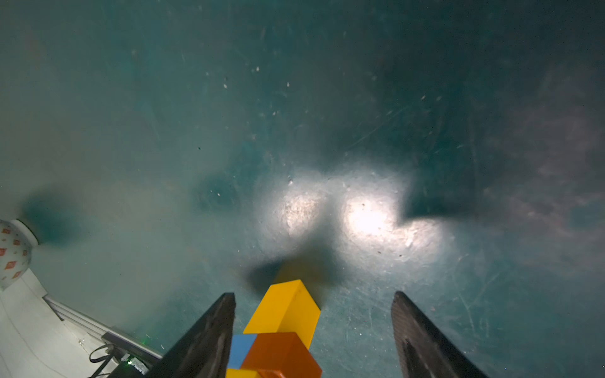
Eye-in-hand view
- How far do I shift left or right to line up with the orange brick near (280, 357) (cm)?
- Left: 1.5 centimetres
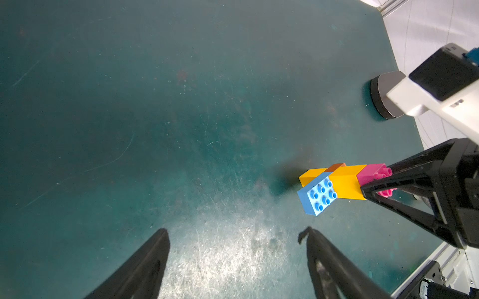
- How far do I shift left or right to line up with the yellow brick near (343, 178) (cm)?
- Right: 13.7 centimetres
